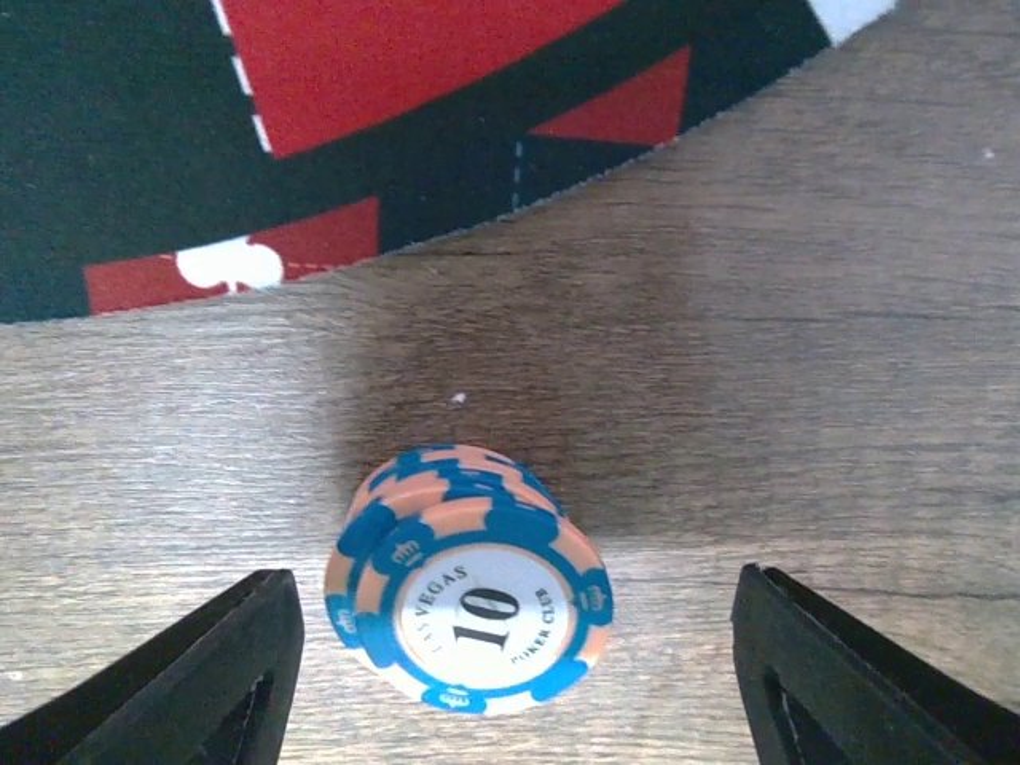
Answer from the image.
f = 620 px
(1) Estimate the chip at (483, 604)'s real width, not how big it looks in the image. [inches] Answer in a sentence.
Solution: I'd say 1.5 in.
